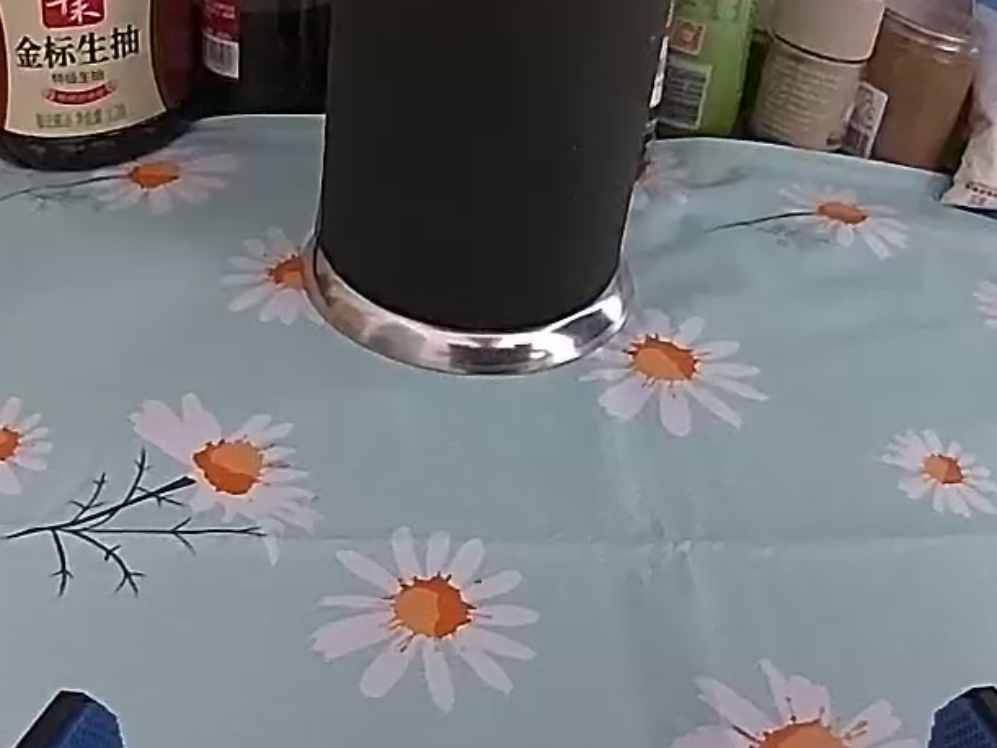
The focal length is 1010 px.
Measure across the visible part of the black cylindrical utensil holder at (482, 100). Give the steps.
Actual span ≈ 9.8 cm
Opposite edges: (331, 86), (647, 116)
Span in the image = sqrt((647 - 331)^2 + (116 - 86)^2) = 317 px
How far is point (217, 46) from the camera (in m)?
0.407
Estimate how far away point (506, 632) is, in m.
0.254
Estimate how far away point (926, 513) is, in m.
0.307
